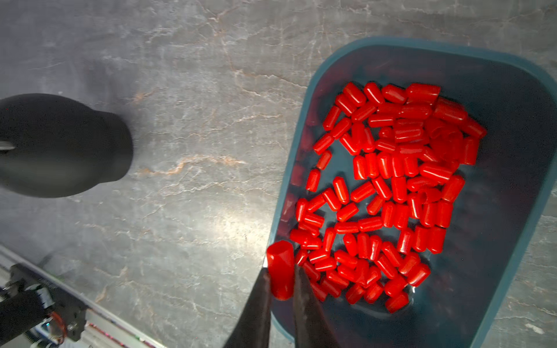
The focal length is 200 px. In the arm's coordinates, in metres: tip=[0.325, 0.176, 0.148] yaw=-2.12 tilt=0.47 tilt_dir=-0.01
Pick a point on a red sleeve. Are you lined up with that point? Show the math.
Red sleeve: at (280, 259)
Going straight down, the gripper lands at: (280, 280)
Gap right in the picture ≈ 0.001 m
Gap up in the picture ≈ 0.015 m
Picture right, in the arm's axes = (cos(yaw), sin(yaw)) = (cos(-2.12), sin(-2.12)) = (-0.522, -0.853)
Picture up, in the arm's axes = (-sin(yaw), cos(yaw)) = (0.853, -0.522)
Move = gap right * picture right + gap up * picture up = 0.001 * (-0.522, -0.853) + 0.015 * (0.853, -0.522) = (0.012, -0.009) m
New position = tip + move = (0.325, 0.176) + (0.012, -0.009) = (0.337, 0.167) m
Distance to move = sqrt(0.012^2 + (-0.009)^2) = 0.015 m
Lined up (within 0.02 m)? 0.015 < 0.02, so yes
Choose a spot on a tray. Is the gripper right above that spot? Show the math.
Tray: at (290, 186)
Going straight down, the gripper lands at: (280, 280)
Gap right in the picture ≈ -0.012 m (measured parallel to the ground, though from here the point appears right of the landing spot)
Gap up in the picture ≈ 0.033 m
Picture right, in the arm's axes = (cos(yaw), sin(yaw)) = (cos(-2.12), sin(-2.12)) = (-0.522, -0.853)
Picture up, in the arm's axes = (-sin(yaw), cos(yaw)) = (0.853, -0.522)
Move = gap right * picture right + gap up * picture up = -0.012 * (-0.522, -0.853) + 0.033 * (0.853, -0.522) = (0.034, -0.007) m
New position = tip + move = (0.325, 0.176) + (0.034, -0.007) = (0.359, 0.169) m
Distance to move = sqrt(0.034^2 + (-0.007)^2) = 0.035 m
Lined up (within 0.02 m)? 0.035 >= 0.02, so no
